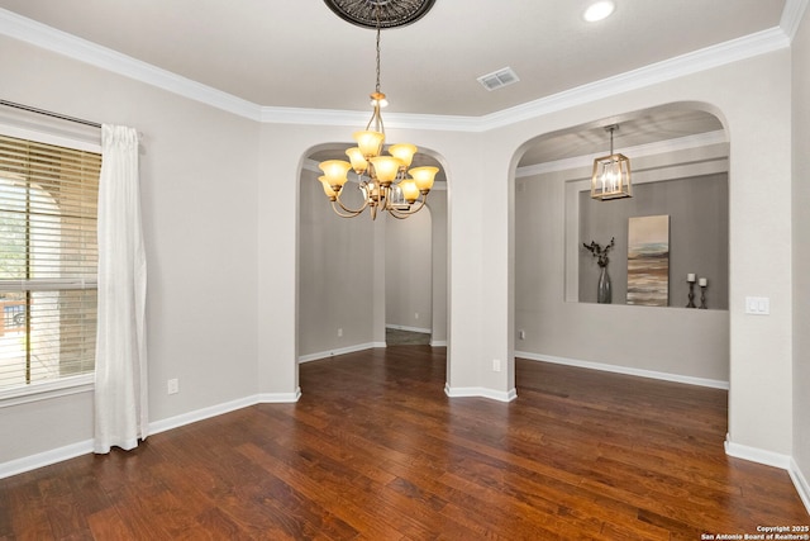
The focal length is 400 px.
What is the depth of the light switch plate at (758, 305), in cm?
269.3
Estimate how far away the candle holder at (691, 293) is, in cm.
500.8
